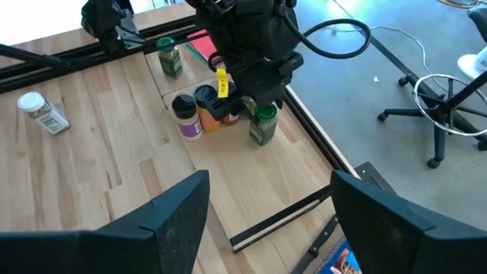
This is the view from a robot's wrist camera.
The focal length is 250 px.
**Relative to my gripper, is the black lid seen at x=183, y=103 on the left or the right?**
left

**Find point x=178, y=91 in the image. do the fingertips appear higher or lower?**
lower

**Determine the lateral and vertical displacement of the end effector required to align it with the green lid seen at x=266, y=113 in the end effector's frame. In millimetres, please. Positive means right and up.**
[23, -64]

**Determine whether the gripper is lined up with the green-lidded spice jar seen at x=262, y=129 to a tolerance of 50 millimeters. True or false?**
false

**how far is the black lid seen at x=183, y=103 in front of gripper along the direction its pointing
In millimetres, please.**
365

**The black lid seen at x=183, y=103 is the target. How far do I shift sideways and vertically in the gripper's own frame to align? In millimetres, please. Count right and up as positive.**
[-134, -49]

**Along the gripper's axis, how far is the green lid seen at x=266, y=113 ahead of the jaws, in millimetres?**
356

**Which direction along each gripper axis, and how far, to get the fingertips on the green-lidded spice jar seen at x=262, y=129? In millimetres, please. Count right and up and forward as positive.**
[17, -99, 365]

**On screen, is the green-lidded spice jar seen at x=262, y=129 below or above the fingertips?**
above

